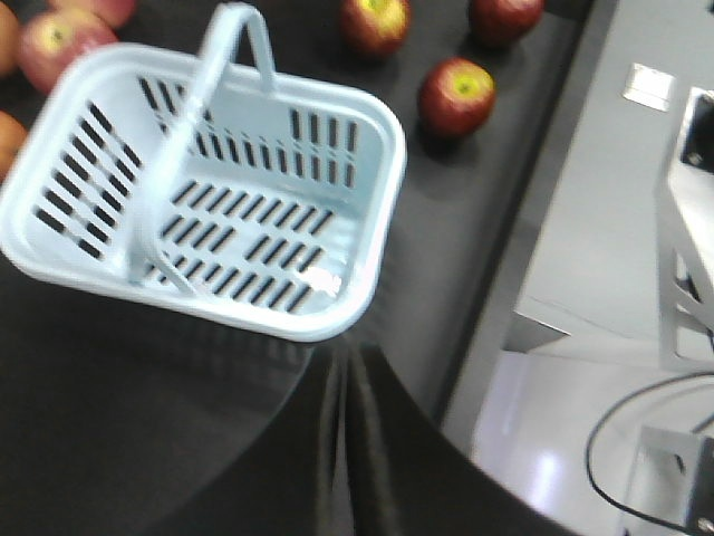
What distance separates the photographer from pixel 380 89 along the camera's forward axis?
613mm

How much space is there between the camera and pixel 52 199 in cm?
47.1

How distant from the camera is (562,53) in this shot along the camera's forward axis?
2.029ft

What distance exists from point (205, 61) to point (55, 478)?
379 mm

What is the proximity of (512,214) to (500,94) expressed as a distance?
0.179m

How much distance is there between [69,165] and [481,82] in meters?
0.377

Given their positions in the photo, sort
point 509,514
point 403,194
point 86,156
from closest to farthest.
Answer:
point 509,514 → point 86,156 → point 403,194

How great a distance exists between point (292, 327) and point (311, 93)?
0.613 ft

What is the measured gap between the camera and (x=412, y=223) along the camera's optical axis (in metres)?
0.555

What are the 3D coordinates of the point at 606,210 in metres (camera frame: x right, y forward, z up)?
(0.684, 1.378, 0.089)

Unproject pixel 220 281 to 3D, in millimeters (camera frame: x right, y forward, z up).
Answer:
(-112, 527, -35)

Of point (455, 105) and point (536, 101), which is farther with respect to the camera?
point (536, 101)

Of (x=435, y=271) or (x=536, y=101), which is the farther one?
(x=536, y=101)

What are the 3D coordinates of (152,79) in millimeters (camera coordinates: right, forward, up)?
(-151, 453, 137)

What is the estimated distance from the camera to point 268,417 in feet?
1.610

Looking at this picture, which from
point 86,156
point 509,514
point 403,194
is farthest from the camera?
point 403,194

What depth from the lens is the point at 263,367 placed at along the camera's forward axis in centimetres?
50.5

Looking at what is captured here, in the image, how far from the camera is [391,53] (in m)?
0.592

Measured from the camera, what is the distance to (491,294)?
44.3 cm

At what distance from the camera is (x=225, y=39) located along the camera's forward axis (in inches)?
13.00

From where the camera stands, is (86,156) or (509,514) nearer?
(509,514)

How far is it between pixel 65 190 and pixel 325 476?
1.405 feet

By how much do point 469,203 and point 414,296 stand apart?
0.381 feet
